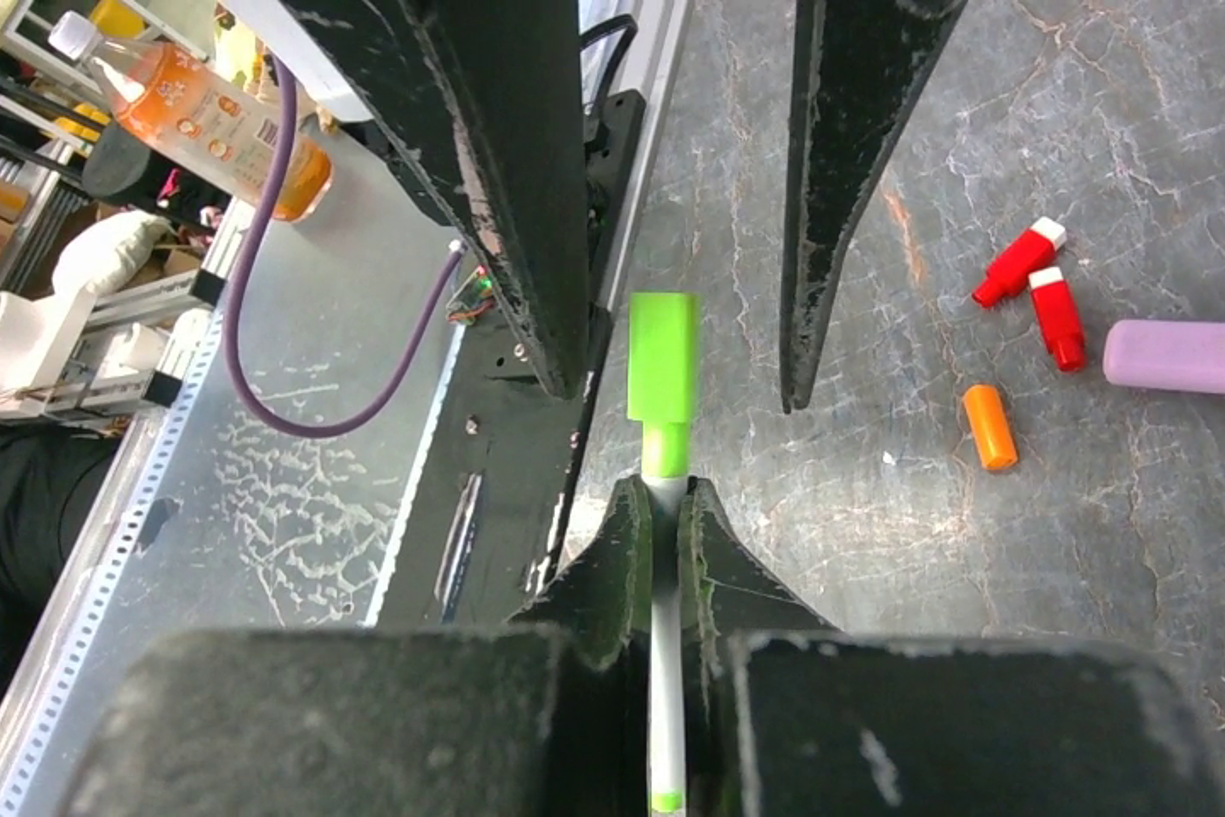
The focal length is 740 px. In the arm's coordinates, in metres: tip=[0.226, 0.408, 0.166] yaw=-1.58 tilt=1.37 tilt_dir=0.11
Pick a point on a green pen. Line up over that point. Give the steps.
Green pen: at (664, 315)
Going straight down, the gripper lands at: (882, 615)
Error right in the image ≈ 0.016 m (measured parallel to the ground, though from here the point appears left of the landing spot)
Error up in the image ≈ 0.020 m
Image right, in the arm's axes = (cos(yaw), sin(yaw)) = (cos(-1.58), sin(-1.58)) = (-0.009, -1.000)
Image up, in the arm's axes = (-sin(yaw), cos(yaw)) = (1.000, -0.009)
Move = error right × image right + error up × image up = 0.016 × (-0.009, -1.000) + 0.020 × (1.000, -0.009) = (0.020, -0.016) m
New position = tip + move = (0.226, 0.408) + (0.020, -0.016) = (0.246, 0.392) m
Distance to move = √(0.020² + (-0.016)²) = 0.026 m
Lined up to begin with (within 0.02 m)? 0.026 ≥ 0.02, so no
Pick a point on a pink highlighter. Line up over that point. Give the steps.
Pink highlighter: at (1179, 356)
Going straight down, the gripper lands at: (882, 615)
Error right in the image ≈ 0.111 m
Error up in the image ≈ 0.069 m
Image right, in the arm's axes = (cos(yaw), sin(yaw)) = (cos(-1.58), sin(-1.58)) = (-0.009, -1.000)
Image up, in the arm's axes = (-sin(yaw), cos(yaw)) = (1.000, -0.009)
Move = error right × image right + error up × image up = 0.111 × (-0.009, -1.000) + 0.069 × (1.000, -0.009) = (0.068, -0.112) m
New position = tip + move = (0.226, 0.408) + (0.068, -0.112) = (0.294, 0.296) m
Distance to move = √(0.068² + (-0.112)²) = 0.131 m
Lined up to begin with (within 0.02 m)? 0.131 ≥ 0.02, so no
